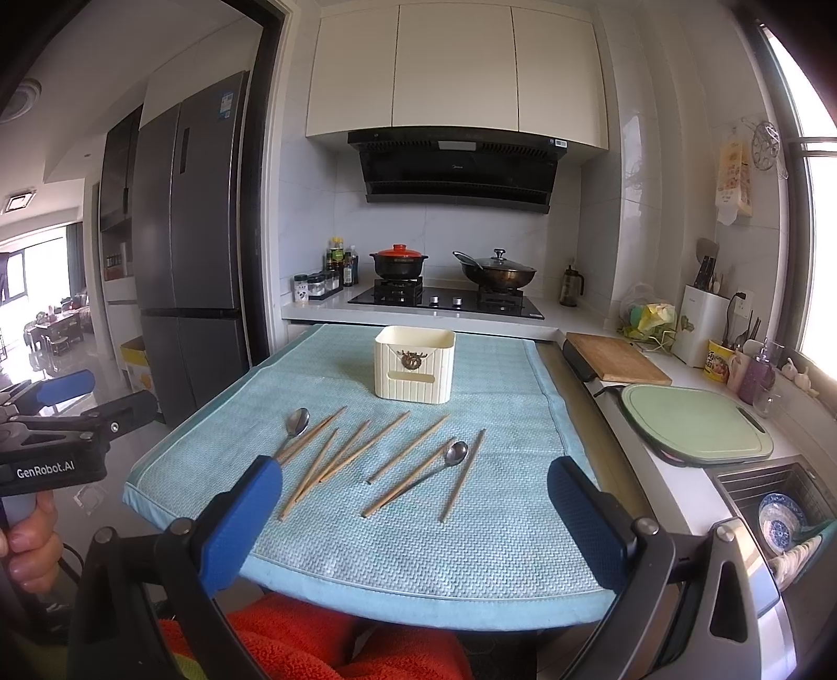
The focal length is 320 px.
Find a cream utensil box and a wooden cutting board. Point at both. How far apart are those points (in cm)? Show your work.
Cream utensil box: at (414, 360), depth ≈ 63.7 cm
Wooden cutting board: at (614, 360), depth ≈ 71.4 cm
Difference in the image plane ≈ 51.9 cm
Depth difference = 71.4 - 63.7 = 7.7 cm
Total distance = √(difference in the image plane² + depth difference²) = √(51.9² + 7.7²) = 52.5 cm
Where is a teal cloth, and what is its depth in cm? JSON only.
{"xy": [504, 565], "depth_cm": 31.5}
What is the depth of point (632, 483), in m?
0.425
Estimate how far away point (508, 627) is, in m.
0.249
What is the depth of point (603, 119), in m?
0.850
